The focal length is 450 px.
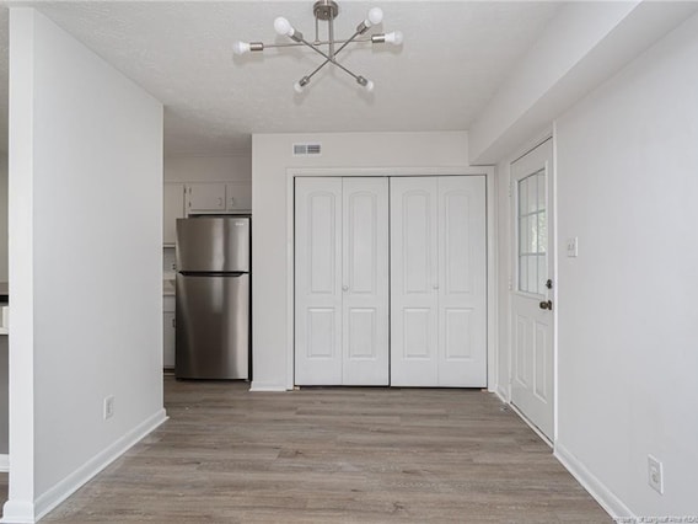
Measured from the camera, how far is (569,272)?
2600mm

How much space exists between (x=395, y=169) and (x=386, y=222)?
498 millimetres

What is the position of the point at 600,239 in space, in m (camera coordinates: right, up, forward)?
(1.27, 0.12, 2.24)

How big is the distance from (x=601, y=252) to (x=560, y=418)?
1121 millimetres

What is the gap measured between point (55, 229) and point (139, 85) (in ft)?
4.34

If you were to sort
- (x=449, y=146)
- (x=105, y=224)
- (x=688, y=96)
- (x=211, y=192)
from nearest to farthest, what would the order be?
1. (x=688, y=96)
2. (x=105, y=224)
3. (x=449, y=146)
4. (x=211, y=192)

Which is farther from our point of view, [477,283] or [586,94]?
[477,283]

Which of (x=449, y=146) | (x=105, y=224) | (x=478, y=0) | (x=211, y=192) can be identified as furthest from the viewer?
(x=211, y=192)

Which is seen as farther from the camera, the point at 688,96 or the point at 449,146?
the point at 449,146

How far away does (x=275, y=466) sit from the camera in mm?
2622

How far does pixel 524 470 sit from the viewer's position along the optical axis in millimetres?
2565

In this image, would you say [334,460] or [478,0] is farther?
[334,460]

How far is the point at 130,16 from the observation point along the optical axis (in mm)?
2184

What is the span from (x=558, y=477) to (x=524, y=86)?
2.24 meters

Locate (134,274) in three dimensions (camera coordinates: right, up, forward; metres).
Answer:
(-1.44, -0.09, 3.01)

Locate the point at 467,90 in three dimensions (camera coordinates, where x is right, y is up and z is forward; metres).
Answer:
(0.84, 1.21, 3.13)

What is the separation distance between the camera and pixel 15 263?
2072 mm

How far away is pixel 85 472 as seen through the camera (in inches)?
96.5

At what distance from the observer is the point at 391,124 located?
3910mm

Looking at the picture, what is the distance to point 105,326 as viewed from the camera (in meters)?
2.67

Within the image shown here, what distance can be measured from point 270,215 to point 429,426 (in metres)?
2.30

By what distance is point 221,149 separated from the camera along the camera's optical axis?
4.77 m

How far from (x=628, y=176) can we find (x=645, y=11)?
0.71m
